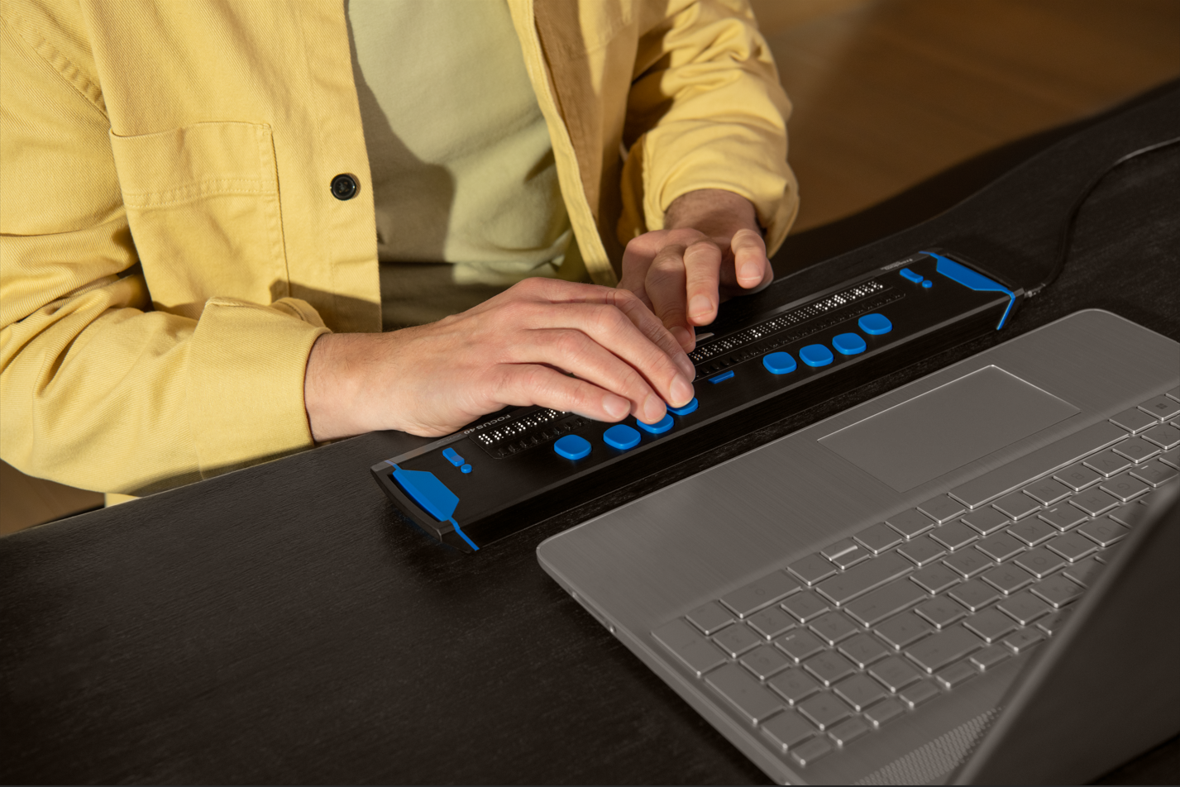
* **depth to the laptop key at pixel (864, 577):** 24.4 inches.
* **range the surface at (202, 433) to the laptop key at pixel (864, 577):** 13.9 inches.
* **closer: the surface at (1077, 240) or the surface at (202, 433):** The surface at (202, 433).
